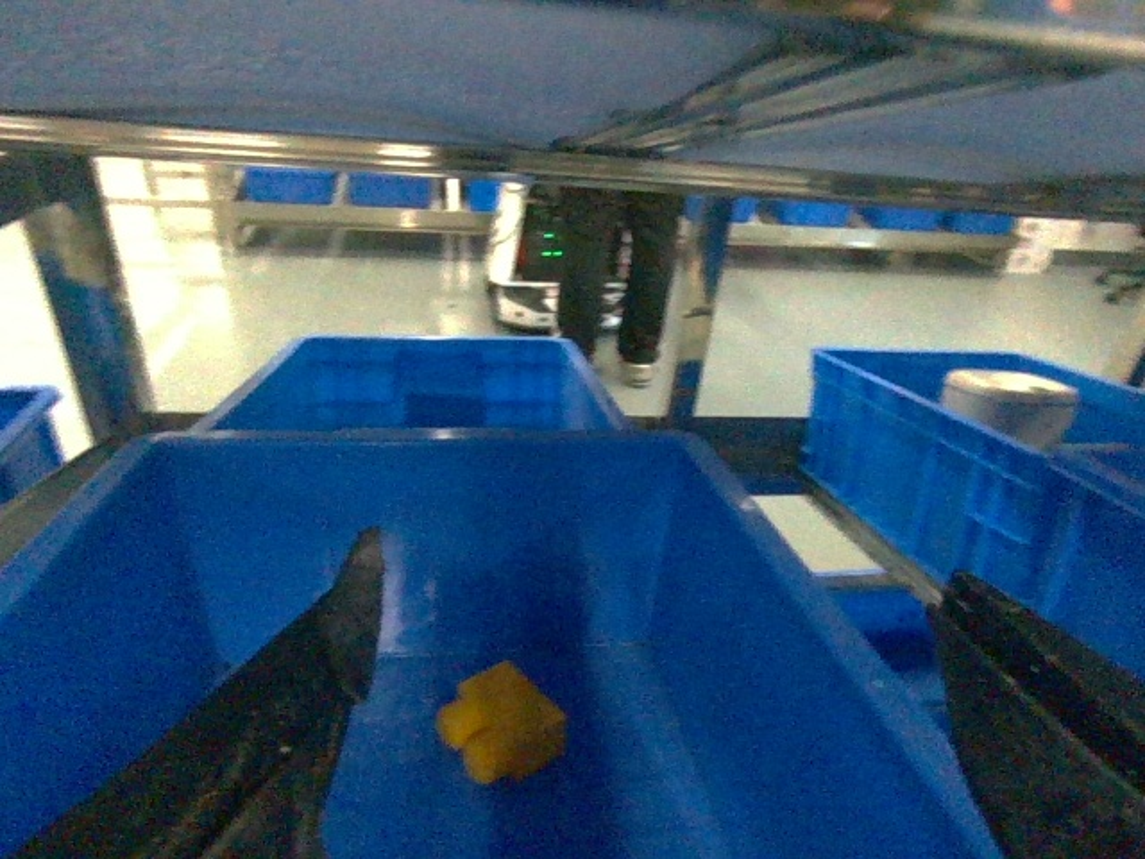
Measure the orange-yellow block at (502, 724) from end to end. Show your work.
Physical size ≈ 7.0 cm
Endpoints: (467, 678), (536, 770)
Apparent size = √((536 − 467)² + (770 − 678)²) = 115 px
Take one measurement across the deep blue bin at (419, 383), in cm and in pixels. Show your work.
Physical size ≈ 33.4 cm
Endpoints: (243, 384), (599, 382)
Apparent size = √((599 − 243)² + (384 − 382)²) = 356 px
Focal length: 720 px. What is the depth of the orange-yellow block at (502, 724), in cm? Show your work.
Distance = focal length × physical size / apparent size = 720 × 7.0 / 115 = 43.8 cm
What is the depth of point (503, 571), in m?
0.503
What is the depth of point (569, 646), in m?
0.531
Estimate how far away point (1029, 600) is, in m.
0.580
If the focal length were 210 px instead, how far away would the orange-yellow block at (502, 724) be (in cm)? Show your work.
Distance = focal length × physical size / apparent size = 210 × 7.0 / 115 = 12.8 cm
